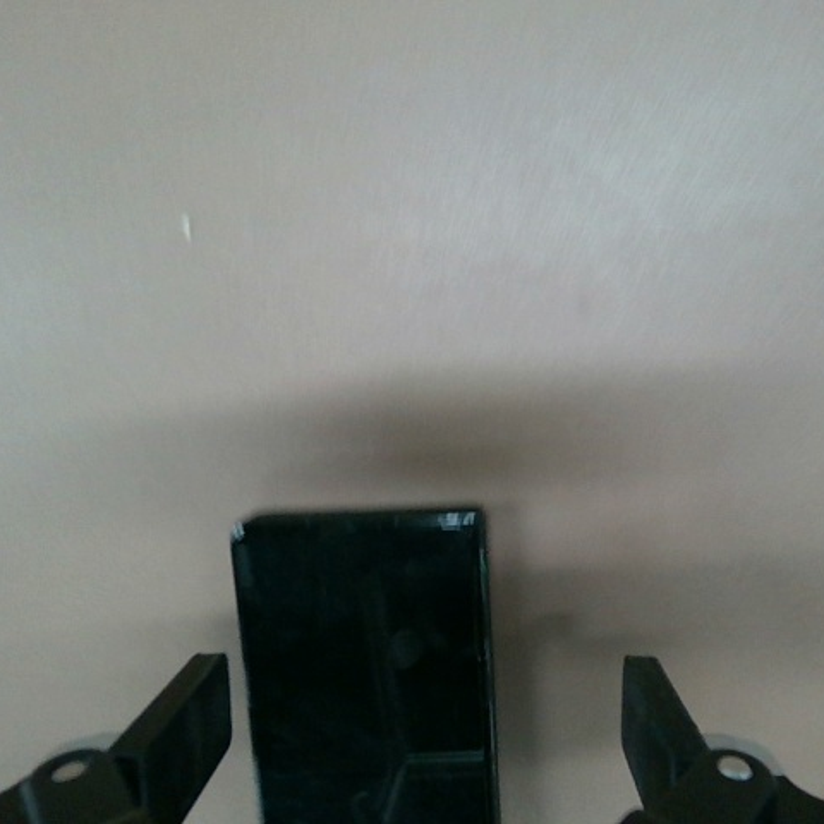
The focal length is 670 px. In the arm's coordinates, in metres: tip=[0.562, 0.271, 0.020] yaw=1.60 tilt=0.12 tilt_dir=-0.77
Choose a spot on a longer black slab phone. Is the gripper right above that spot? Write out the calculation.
Longer black slab phone: pixel (364, 660)
Where the gripper would land: (434, 645)
Error right in the image ≈ -0.019 m
Error up in the image ≈ -0.003 m
Image right, in the arm's axes = (cos(yaw), sin(yaw)) = (cos(1.60), sin(1.60)) = (-0.029, 1.000)
Image up, in the arm's axes = (-sin(yaw), cos(yaw)) = (-1.000, -0.029)
Move = error right · image right + error up · image up = -0.019 · (-0.029, 1.000) + (-0.003) · (-1.000, -0.029) = (0.004, -0.019) m
Target = tip + move = (0.562, 0.271) + (0.004, -0.019) = (0.566, 0.252) m
Length of the move = √(0.004² + (-0.019)²) = 0.019 m
Lined up (within 0.02 m)? 0.019 < 0.02, so yes
